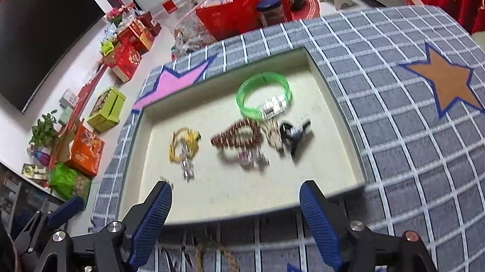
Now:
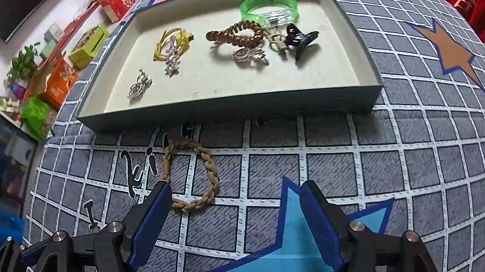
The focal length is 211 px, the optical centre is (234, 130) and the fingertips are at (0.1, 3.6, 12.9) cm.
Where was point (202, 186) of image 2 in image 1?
out of view
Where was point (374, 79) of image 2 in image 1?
[361, 174]
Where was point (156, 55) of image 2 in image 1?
[171, 157]
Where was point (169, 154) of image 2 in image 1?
[199, 253]
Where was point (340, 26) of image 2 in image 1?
[331, 107]
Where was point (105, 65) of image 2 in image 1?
[128, 170]
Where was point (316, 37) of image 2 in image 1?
[309, 126]
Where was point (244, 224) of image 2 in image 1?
out of view
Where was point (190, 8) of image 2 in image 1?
[192, 99]
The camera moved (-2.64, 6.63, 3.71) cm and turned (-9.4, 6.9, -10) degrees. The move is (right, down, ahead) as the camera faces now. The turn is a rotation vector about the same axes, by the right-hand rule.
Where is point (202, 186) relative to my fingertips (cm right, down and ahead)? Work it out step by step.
Match in image 1: out of view, so can't triangulate
Estimated depth: about 15.4 cm
Right of the camera: about -2.5 cm
Down from the camera: about 4.2 cm
From the fingertips = (right, down, depth) - fingertips = (-2.5, 4.2, 15.4) - (0.1, 3.6, 12.9) = (-2.6, 0.6, 2.5) cm
Between the fingers? no
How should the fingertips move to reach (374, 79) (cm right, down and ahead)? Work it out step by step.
Match in image 1: (361, 174)
Lens distortion: too large to triangulate
Estimated depth: about 13.6 cm
Right of the camera: about 11.0 cm
Down from the camera: about -4.1 cm
From the fingertips = (right, down, depth) - fingertips = (11.0, -4.1, 13.6) - (0.1, 3.6, 12.9) = (10.9, -7.7, 0.7) cm
Between the fingers? no
